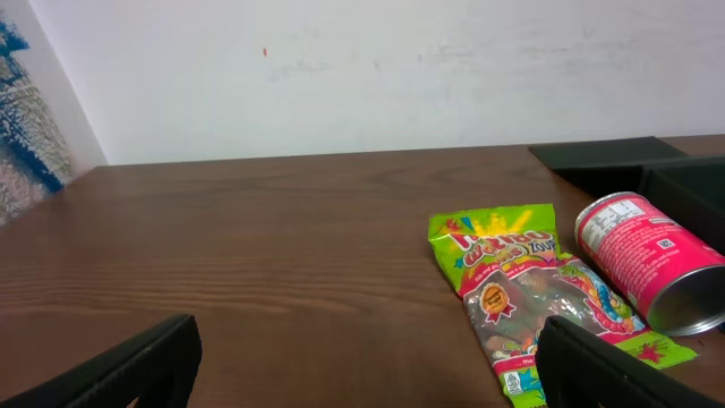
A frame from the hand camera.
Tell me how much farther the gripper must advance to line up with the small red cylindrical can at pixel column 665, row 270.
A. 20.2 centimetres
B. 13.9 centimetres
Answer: B
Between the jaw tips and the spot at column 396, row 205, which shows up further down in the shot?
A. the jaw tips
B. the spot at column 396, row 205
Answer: A
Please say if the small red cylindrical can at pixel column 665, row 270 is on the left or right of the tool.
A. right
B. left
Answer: A
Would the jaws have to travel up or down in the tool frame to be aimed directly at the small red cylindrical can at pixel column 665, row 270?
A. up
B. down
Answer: B
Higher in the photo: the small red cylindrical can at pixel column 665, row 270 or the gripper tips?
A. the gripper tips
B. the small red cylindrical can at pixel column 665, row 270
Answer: B
